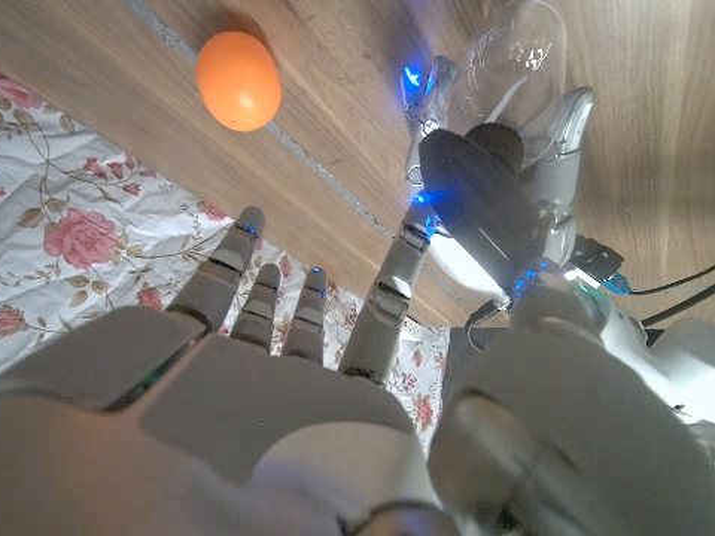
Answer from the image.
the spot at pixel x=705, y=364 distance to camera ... 0.27 m
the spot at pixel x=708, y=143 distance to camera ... 0.33 m
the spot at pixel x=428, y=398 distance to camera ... 1.04 m
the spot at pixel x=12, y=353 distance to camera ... 0.38 m
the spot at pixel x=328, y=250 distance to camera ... 0.67 m
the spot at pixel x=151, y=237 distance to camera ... 0.52 m
